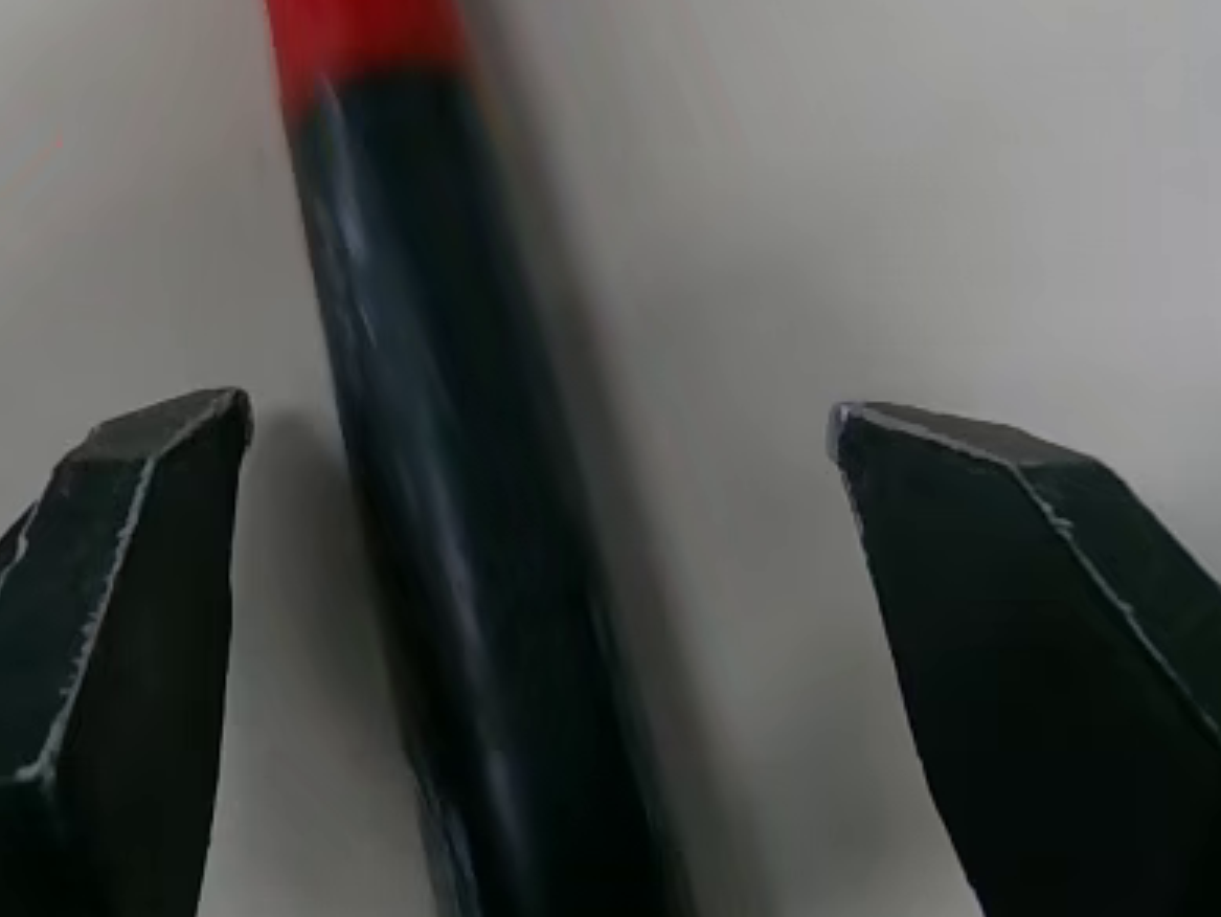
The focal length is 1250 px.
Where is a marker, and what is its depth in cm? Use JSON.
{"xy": [544, 824], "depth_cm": 8.6}
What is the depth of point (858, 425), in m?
0.100
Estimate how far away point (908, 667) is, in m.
0.091
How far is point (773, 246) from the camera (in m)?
0.127
